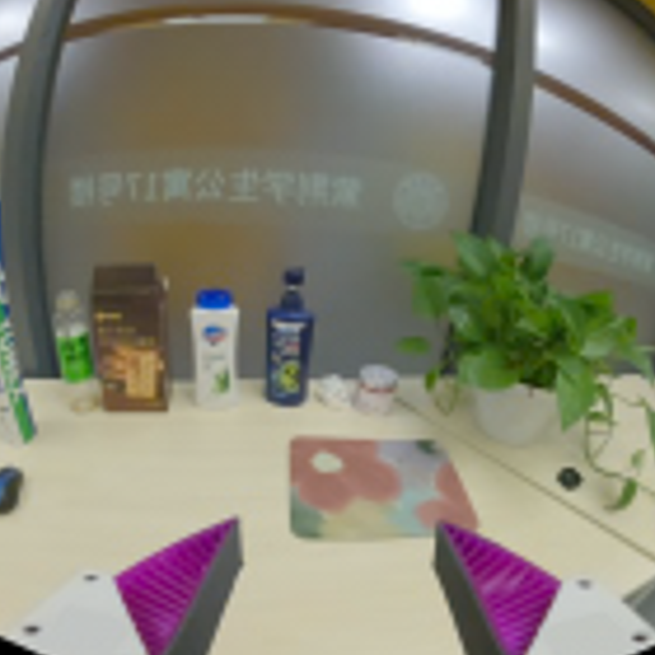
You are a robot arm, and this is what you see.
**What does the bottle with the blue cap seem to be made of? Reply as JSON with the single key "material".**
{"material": "plastic"}

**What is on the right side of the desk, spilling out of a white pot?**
A leafy green plant

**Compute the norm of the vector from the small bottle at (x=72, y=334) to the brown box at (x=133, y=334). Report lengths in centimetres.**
about 11.2 cm

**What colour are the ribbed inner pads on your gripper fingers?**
Bright magenta

